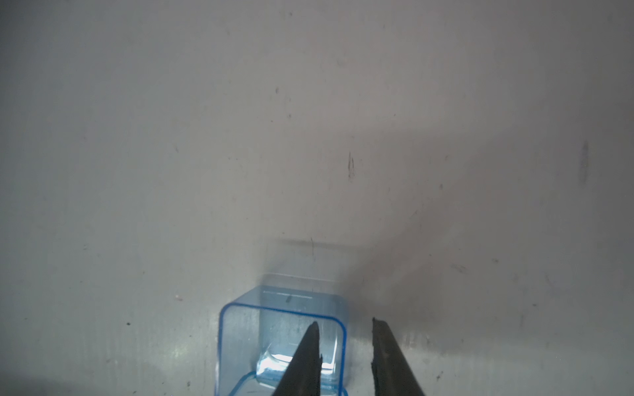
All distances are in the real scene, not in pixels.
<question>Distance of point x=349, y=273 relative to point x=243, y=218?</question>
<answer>6.0 centimetres or so.</answer>
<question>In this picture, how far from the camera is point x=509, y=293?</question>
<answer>Close to 10.4 centimetres.</answer>
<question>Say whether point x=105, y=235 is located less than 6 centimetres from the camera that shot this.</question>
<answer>no</answer>
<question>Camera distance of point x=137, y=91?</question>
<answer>About 11.6 centimetres from the camera.</answer>
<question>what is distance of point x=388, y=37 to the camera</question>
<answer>Around 10.2 centimetres.</answer>
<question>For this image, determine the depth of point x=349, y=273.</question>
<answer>Estimated at 11.1 centimetres.</answer>
